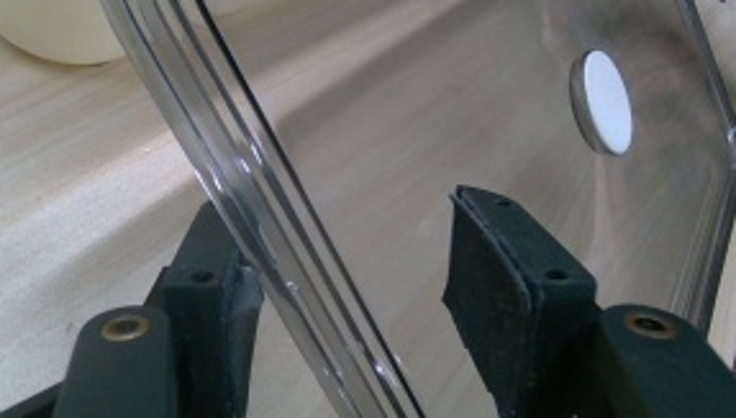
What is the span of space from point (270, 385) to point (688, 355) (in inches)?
3.81

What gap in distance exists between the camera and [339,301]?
8.3 cm

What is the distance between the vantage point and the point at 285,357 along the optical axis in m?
0.141

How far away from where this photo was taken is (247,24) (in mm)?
179

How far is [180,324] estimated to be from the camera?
0.230 ft

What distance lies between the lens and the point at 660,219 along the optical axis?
25.1 centimetres

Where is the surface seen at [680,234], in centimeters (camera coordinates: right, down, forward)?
(13.2, 1.1, 25.3)

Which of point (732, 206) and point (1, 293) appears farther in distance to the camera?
point (732, 206)

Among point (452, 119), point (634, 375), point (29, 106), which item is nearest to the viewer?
point (634, 375)

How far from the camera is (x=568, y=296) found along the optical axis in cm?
7.3

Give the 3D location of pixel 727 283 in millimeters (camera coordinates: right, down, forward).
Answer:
(151, 31, 255)

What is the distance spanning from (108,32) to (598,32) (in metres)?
0.258

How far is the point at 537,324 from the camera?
0.073 m

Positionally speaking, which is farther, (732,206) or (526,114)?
(732,206)

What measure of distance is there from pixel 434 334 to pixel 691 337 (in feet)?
0.305

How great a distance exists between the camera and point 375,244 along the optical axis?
0.545ft

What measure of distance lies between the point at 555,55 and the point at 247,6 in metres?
0.162

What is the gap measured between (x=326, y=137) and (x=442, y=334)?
0.226ft

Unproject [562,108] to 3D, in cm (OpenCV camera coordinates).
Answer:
(8.6, -4.5, 25.9)

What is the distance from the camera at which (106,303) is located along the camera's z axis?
0.419 ft

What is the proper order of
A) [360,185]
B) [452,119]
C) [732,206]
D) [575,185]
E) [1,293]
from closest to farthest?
[1,293] < [360,185] < [452,119] < [575,185] < [732,206]

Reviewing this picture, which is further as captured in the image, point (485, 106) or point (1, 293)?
point (485, 106)

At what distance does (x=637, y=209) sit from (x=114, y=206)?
8.16 inches
